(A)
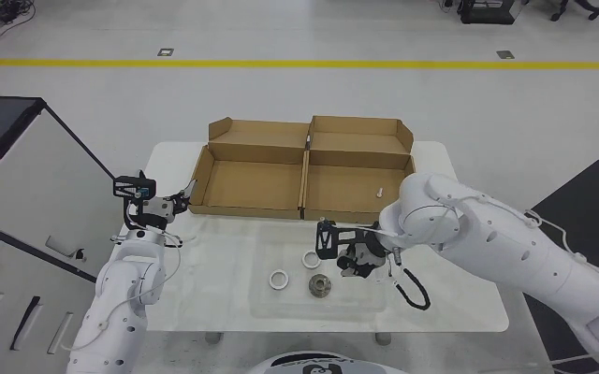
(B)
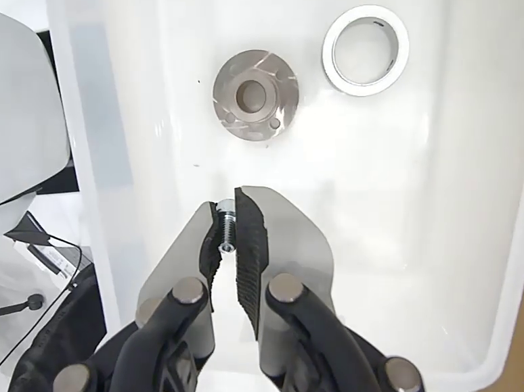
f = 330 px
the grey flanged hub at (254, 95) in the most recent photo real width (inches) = 2.1
